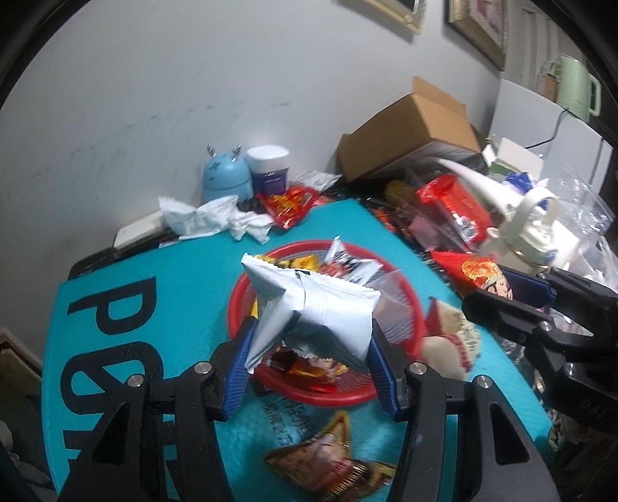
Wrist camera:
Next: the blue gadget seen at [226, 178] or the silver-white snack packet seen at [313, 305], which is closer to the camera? the silver-white snack packet
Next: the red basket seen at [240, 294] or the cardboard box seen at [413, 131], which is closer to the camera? the red basket
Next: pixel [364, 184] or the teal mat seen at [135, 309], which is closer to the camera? the teal mat seen at [135, 309]
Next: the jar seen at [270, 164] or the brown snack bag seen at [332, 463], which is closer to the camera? the brown snack bag
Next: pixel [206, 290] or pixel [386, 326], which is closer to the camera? pixel [386, 326]
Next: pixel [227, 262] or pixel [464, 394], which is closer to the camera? pixel [464, 394]
